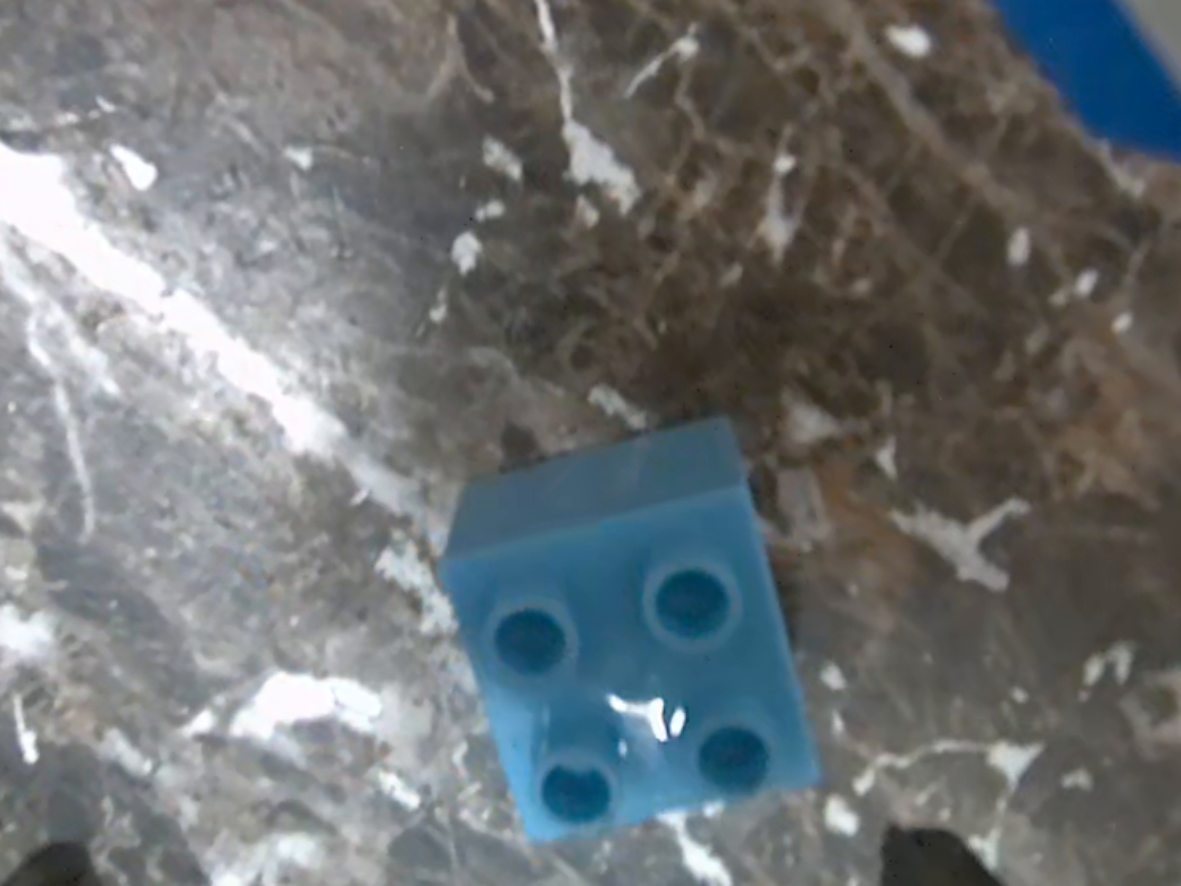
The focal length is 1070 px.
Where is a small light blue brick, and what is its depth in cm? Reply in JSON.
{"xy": [630, 626], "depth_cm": 10.8}
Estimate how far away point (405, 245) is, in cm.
12.0
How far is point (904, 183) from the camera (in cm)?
11.3
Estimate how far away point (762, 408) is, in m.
0.121
